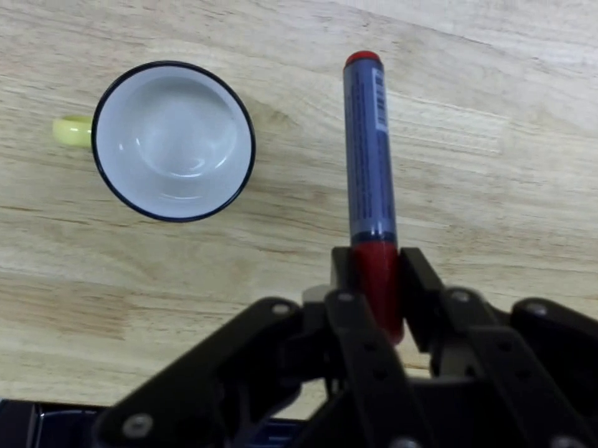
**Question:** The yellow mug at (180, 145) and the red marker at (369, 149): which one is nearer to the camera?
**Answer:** Between the yellow mug at (180, 145) and the red marker at (369, 149), the lens is nearest to the red marker.

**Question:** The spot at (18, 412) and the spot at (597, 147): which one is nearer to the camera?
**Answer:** Between the spot at (18, 412) and the spot at (597, 147), the lens is nearest to the spot at (597, 147).

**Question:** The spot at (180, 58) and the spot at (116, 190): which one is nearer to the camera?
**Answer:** Between the spot at (180, 58) and the spot at (116, 190), the lens is nearest to the spot at (116, 190).

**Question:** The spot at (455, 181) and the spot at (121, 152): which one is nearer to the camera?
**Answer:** Between the spot at (455, 181) and the spot at (121, 152), the lens is nearest to the spot at (121, 152).

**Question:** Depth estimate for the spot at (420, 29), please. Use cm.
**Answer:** The z-distance from the camera to the spot at (420, 29) is 36.1 centimeters.

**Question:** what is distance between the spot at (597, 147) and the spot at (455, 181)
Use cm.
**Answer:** The distance of the spot at (597, 147) from the spot at (455, 181) is about 13.6 centimeters.

